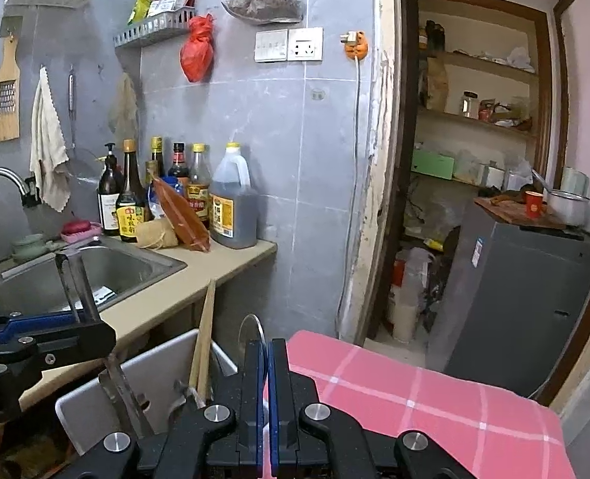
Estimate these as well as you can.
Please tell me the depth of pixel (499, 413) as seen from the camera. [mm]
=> 303 mm.
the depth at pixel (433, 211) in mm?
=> 1811 mm.
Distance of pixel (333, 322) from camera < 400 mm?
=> No.
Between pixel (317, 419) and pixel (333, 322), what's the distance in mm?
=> 772 mm.
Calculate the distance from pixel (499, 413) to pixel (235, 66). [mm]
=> 891 mm.
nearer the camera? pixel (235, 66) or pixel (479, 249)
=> Pixel (235, 66).
